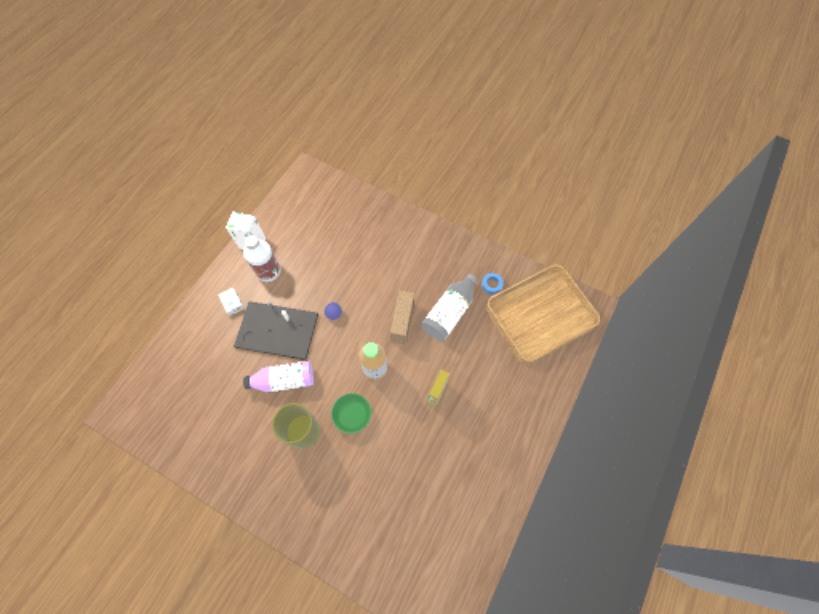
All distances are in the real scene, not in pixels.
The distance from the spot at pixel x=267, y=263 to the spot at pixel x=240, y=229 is 108 mm.
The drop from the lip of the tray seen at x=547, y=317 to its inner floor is 28 mm.
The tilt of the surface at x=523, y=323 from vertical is 90 deg.
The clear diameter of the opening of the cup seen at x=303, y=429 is 74 mm.
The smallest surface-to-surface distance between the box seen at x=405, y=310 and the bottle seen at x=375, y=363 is 44 mm.
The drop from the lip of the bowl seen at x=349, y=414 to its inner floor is 20 mm.
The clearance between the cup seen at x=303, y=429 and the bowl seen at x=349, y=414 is 31 mm.
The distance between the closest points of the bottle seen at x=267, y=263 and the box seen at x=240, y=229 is 26 mm.
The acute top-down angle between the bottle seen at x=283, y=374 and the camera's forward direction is 81 deg.
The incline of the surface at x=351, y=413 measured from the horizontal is 0 deg.
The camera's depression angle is 67 deg.
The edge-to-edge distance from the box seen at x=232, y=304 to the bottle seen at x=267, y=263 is 63 mm.
